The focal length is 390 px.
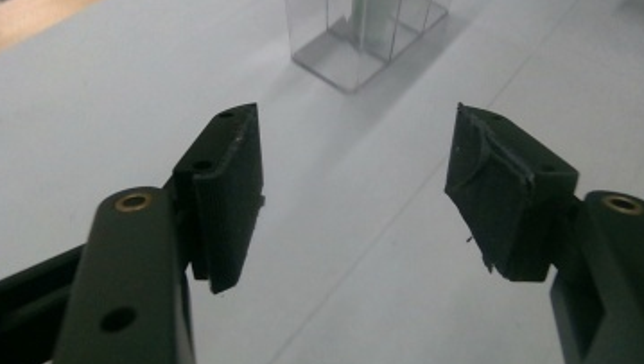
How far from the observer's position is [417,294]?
190 millimetres

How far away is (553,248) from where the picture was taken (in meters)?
0.08

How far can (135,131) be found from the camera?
9.66 inches

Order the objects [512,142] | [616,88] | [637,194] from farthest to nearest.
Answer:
[616,88]
[637,194]
[512,142]

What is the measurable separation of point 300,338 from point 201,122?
0.14m

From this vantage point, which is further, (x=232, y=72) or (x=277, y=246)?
(x=232, y=72)

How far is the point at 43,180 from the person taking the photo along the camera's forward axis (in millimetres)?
227

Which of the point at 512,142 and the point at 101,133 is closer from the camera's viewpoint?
the point at 512,142

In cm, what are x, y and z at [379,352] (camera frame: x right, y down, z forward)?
(2.6, 7.7, 17.6)

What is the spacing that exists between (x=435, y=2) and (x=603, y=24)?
14.6 cm

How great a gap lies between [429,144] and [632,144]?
12.8cm

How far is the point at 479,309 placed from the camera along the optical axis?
18.5 centimetres

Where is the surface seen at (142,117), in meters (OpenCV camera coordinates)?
(-0.116, -0.042, 0.252)

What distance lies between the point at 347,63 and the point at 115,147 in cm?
15.2

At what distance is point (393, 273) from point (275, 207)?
7.3cm

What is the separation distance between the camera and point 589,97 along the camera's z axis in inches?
10.15

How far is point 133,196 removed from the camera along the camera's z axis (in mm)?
79

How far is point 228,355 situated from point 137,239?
0.420 ft

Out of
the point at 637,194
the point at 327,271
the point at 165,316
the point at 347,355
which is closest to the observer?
the point at 165,316

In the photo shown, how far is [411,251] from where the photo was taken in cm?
20.1

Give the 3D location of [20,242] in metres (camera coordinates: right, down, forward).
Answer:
(-0.158, 0.032, 0.207)

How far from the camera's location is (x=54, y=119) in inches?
9.91
